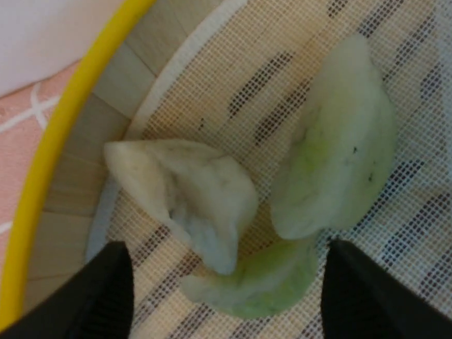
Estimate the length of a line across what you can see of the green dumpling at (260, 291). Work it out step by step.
Real size ≈ 1.8 cm
Endpoints: (247, 257), (270, 316)
Size in pixels = sqrt((270 - 247)^2 + (316 - 257)^2) = 63 px
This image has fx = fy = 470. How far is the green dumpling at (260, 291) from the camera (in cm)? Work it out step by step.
Distance from the camera = focal length * real size / size in pixels = 470 * 1.8 / 63 = 13.4 cm
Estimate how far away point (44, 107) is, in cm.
18.4
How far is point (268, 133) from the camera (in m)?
0.149
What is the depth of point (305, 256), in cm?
13.8
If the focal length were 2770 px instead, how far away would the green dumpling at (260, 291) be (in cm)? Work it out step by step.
Distance from the camera = focal length * real size / size in pixels = 2770 * 1.8 / 63 = 79.1 cm
